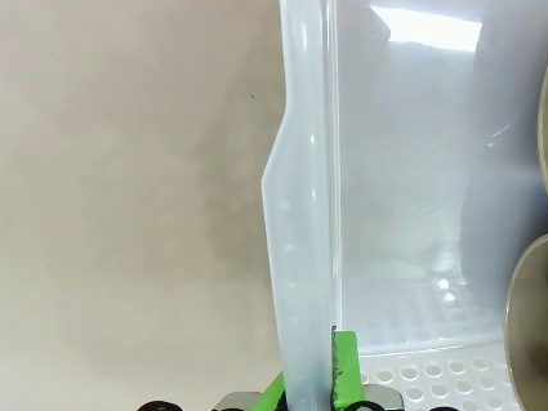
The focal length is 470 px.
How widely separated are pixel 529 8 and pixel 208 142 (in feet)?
0.423

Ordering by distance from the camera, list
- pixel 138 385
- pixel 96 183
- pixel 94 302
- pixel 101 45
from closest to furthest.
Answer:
pixel 101 45 < pixel 96 183 < pixel 94 302 < pixel 138 385

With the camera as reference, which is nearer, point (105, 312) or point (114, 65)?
point (114, 65)

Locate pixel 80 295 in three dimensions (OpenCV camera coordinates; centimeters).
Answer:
(-9.3, 4.2, 20.9)

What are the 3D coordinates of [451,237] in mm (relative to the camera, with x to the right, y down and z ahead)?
(75, 13, 188)

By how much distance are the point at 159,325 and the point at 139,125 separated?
0.322 ft

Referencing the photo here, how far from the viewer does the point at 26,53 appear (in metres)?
0.156

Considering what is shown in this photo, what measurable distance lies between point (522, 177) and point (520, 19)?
66 millimetres

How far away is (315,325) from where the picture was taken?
10.8 centimetres

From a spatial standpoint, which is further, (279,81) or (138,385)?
(138,385)

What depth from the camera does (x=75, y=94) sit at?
0.163 m

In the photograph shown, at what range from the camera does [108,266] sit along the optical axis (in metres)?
0.199

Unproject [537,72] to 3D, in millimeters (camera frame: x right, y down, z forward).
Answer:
(100, -52, 155)

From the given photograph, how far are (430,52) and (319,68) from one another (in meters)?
0.082

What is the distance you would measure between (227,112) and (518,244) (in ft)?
0.453

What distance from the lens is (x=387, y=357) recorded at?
21.5 cm

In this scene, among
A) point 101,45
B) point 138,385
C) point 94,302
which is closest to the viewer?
point 101,45

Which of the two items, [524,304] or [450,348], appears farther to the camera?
[450,348]

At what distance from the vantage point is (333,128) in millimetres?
167

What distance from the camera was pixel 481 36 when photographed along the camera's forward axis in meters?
0.148

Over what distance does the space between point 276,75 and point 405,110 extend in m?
0.049

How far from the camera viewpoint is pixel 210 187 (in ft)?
0.588

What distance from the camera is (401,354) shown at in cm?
21.6
